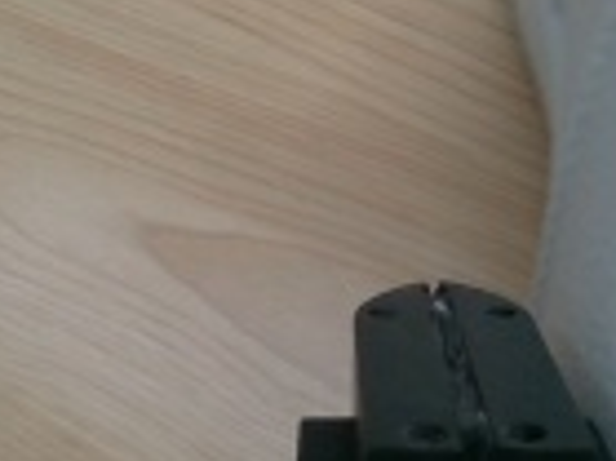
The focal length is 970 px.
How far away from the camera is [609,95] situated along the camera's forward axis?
3.65 inches

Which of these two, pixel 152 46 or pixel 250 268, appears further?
pixel 152 46

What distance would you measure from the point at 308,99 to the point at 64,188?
0.178ft

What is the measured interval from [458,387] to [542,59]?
5.11 inches

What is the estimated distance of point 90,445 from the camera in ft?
0.55

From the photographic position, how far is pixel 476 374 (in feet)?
0.29

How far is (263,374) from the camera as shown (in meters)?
0.18

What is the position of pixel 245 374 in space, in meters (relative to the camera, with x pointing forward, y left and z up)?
(0.176, 0.011, -0.027)

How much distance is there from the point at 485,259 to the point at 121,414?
0.247ft

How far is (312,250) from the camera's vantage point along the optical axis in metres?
0.19

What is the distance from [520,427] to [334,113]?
137 mm

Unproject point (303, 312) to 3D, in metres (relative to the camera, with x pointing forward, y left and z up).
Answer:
(0.182, 0.001, -0.016)

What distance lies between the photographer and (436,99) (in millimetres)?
210

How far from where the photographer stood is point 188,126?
0.21m

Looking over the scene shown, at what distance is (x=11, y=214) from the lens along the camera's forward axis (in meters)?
0.20

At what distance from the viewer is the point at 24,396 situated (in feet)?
0.57

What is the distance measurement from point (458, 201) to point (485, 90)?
0.099ft

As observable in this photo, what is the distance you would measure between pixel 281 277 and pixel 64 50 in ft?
0.25

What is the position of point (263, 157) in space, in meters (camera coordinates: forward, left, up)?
(0.202, 0.009, 0.015)
